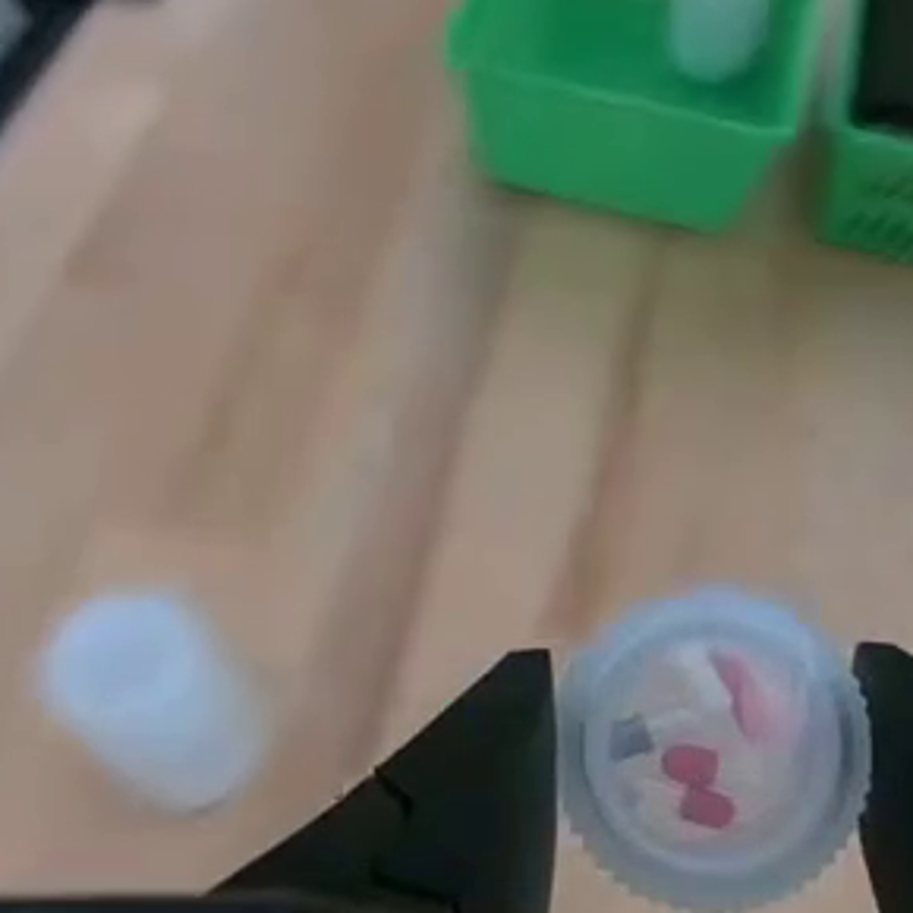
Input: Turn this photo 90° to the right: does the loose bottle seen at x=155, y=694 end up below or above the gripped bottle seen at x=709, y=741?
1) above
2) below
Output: 1)
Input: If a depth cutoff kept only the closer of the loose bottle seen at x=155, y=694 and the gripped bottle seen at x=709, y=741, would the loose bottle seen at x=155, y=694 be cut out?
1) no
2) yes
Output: 2)
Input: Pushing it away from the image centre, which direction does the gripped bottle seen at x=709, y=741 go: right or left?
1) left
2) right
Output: 2)
